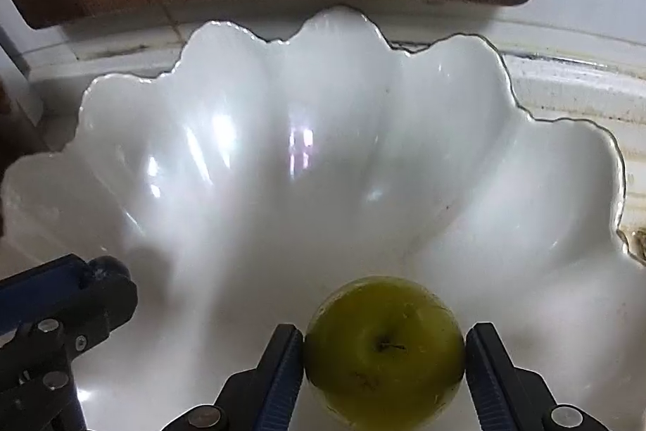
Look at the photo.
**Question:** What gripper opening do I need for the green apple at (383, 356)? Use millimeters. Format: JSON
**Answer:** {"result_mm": 44}

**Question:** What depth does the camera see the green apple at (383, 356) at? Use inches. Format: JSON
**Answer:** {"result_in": 4.2}

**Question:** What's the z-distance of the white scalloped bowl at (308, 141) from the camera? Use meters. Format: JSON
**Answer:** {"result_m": 0.202}

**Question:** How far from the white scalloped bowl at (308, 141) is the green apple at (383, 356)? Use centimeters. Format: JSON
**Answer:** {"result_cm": 12.4}

